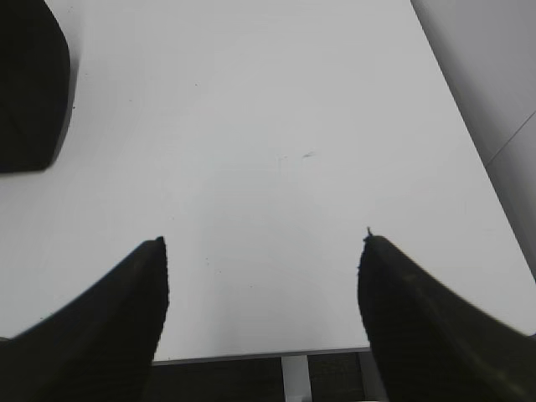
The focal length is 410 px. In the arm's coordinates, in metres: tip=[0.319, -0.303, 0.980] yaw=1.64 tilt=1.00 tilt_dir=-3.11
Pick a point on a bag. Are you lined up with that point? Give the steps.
Bag: at (30, 84)
Going straight down, the gripper lands at: (244, 377)
Gap right in the image ≈ -0.181 m
Gap up in the image ≈ 0.215 m
Image right, in the arm's axes = (cos(yaw), sin(yaw)) = (cos(1.64), sin(1.64)) = (-0.069, 0.998)
Image up, in the arm's axes = (-sin(yaw), cos(yaw)) = (-0.998, -0.069)
Move = gap right × image right + gap up × image up = -0.181 × (-0.069, 0.998) + 0.215 × (-0.998, -0.069) = (-0.202, -0.195) m
Target = tip + move = (0.319, -0.303) + (-0.202, -0.195) = (0.117, -0.498) m
Distance to move = √((-0.202)² + (-0.195)²) = 0.281 m
Lined up (within 0.02 m)? 0.281 ≥ 0.02, so no
